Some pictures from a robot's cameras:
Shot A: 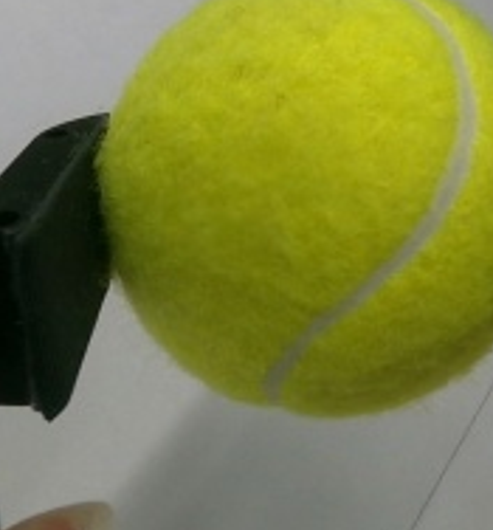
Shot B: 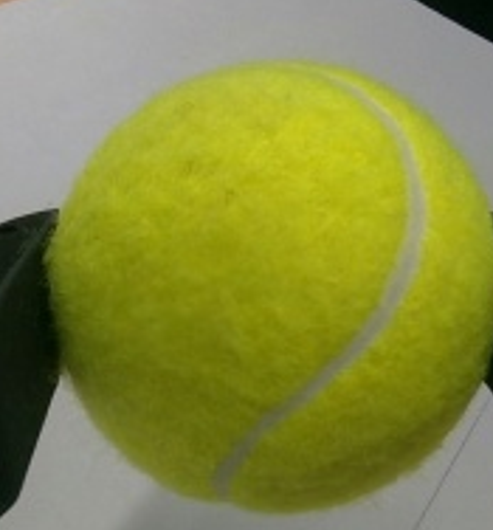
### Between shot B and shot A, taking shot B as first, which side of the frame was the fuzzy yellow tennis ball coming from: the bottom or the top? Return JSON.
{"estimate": "the bottom"}

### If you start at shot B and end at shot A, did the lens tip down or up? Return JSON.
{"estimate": "down"}

